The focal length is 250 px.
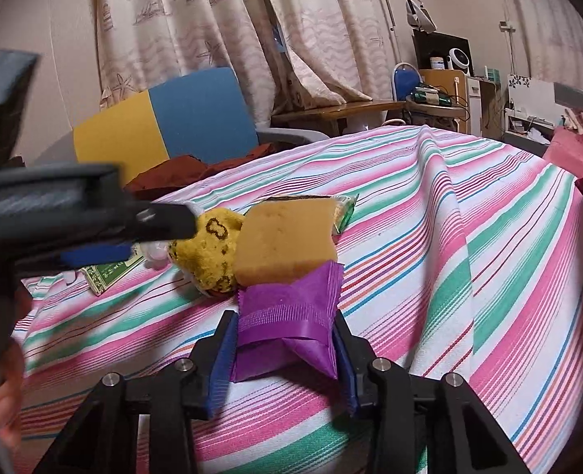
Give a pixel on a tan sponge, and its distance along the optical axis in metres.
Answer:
(286, 245), 0.141 metres

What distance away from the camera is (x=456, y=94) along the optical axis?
135.8cm

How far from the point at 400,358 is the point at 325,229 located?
82 mm

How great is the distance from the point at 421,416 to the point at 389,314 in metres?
0.07

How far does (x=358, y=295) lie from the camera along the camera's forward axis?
13.8 centimetres

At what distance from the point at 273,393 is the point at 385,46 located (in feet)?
6.63

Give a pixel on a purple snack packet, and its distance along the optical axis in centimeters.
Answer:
(289,312), 9.6 centimeters

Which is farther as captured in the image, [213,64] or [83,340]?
[213,64]

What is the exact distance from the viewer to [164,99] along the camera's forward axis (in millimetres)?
808

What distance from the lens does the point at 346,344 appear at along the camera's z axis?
8.5cm

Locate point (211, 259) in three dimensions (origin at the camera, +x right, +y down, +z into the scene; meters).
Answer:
(-0.047, 0.013, 0.144)

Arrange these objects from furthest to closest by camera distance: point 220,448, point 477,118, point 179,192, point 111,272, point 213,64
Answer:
point 477,118 > point 213,64 > point 179,192 > point 111,272 > point 220,448

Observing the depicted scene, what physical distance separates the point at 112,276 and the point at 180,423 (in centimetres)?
21.6

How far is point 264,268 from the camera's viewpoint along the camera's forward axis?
0.13 metres

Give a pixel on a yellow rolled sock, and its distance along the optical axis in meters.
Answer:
(209,250), 0.145 meters

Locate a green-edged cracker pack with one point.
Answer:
(344, 207)

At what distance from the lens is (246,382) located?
0.10 m

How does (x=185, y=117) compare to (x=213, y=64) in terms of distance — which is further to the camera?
(x=213, y=64)

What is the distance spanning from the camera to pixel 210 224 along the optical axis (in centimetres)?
15.1

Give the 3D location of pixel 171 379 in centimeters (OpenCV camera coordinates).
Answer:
(-3.7, 4.4, 6.2)

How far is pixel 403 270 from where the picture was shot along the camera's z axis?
145mm
